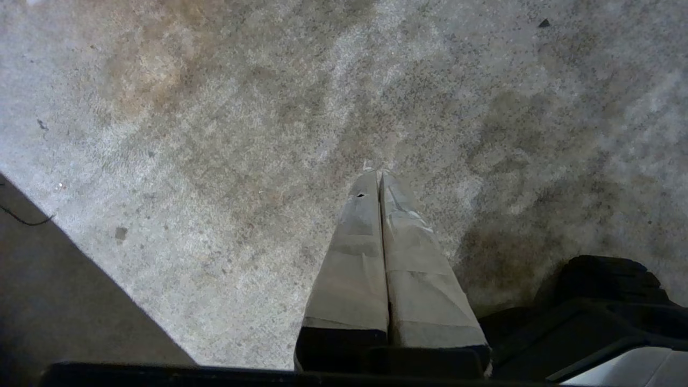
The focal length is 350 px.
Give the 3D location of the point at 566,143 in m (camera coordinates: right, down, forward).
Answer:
(0.315, -0.079, 0.485)

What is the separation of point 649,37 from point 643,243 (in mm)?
287

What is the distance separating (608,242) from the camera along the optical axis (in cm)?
51.2

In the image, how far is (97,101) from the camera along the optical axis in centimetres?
50.3

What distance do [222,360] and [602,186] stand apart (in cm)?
64.9

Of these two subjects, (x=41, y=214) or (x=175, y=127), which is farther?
(x=41, y=214)

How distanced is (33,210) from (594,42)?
0.856 metres

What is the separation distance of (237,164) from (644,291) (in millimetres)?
548

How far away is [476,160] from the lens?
496mm

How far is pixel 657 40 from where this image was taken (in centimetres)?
45.3

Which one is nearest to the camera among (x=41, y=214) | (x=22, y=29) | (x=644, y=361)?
(x=644, y=361)

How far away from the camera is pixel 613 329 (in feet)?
0.951

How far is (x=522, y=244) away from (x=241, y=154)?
1.438ft

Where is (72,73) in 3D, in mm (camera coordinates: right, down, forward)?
(-390, -182, 496)

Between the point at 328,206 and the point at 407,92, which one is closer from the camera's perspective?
the point at 407,92

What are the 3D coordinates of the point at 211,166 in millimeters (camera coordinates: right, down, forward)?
(-195, -49, 514)

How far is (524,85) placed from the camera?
47.2 centimetres

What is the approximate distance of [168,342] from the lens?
0.580 meters

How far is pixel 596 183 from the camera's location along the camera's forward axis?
19.47 inches

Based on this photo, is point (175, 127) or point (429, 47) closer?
point (429, 47)

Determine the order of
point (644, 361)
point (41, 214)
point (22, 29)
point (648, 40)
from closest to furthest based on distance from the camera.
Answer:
point (644, 361) → point (648, 40) → point (22, 29) → point (41, 214)

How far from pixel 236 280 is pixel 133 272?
170 millimetres

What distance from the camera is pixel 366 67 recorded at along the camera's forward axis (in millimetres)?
477
